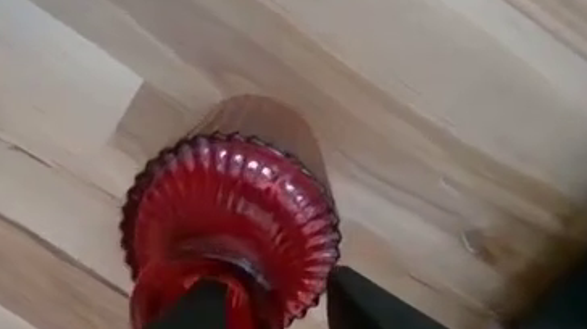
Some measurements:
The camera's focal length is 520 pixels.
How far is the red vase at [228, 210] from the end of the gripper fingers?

0.022 metres

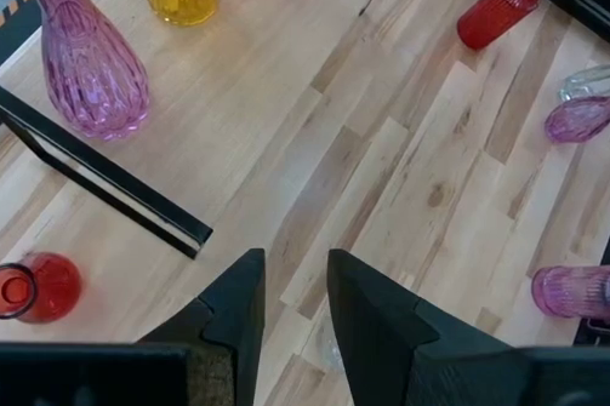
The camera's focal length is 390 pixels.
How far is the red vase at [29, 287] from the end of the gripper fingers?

0.289 metres

